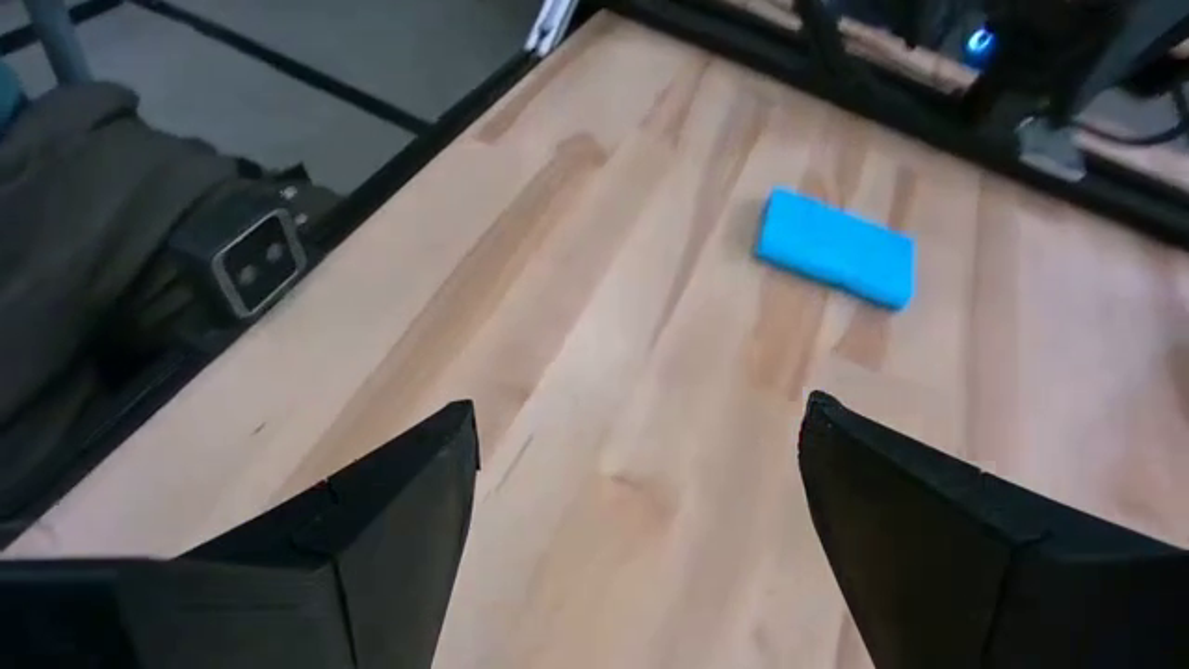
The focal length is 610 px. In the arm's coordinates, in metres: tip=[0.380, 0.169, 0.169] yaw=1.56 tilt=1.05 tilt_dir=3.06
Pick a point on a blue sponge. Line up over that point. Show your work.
Blue sponge: at (820, 242)
Where the gripper would land: (560, 646)
Offset right in the picture ≈ 0.161 m
Offset up in the picture ≈ 0.243 m
Picture right, in the arm's axes = (cos(yaw), sin(yaw)) = (cos(1.56), sin(1.56)) = (0.011, 1.000)
Picture up, in the arm's axes = (-sin(yaw), cos(yaw)) = (-1.000, 0.011)
Move = offset right × picture right + offset up × picture up = 0.161 × (0.011, 1.000) + 0.243 × (-1.000, 0.011) = (-0.241, 0.164) m
Goal = tip + move = (0.380, 0.169) + (-0.241, 0.164) = (0.139, 0.333) m
Distance to move = √((-0.241)² + 0.164²) = 0.292 m
Already lined up (within 0.02 m)? 0.292 ≥ 0.02, so no
